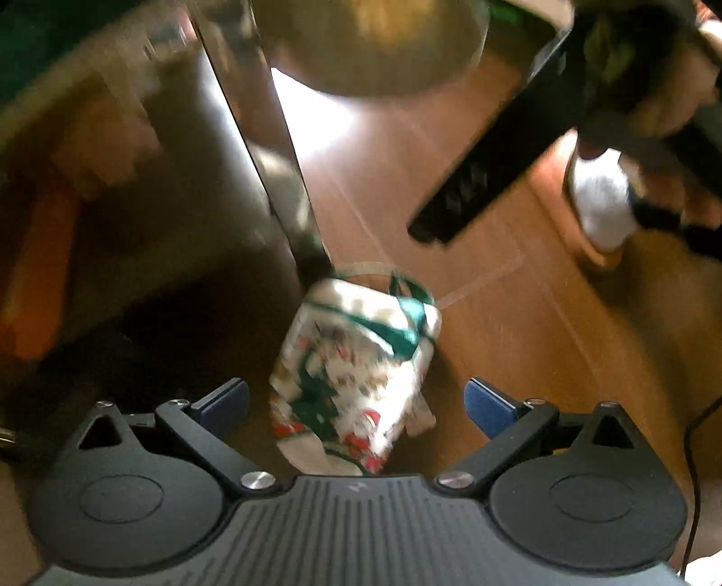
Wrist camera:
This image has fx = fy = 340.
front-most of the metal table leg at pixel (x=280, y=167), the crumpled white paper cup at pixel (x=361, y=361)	The metal table leg
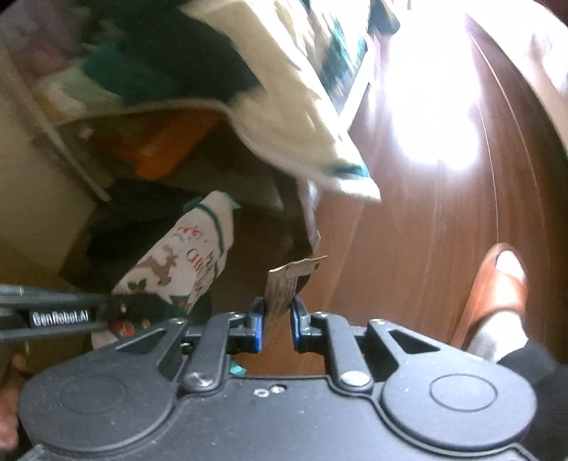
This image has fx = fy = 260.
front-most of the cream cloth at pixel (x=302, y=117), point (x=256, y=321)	Point (x=256, y=321)
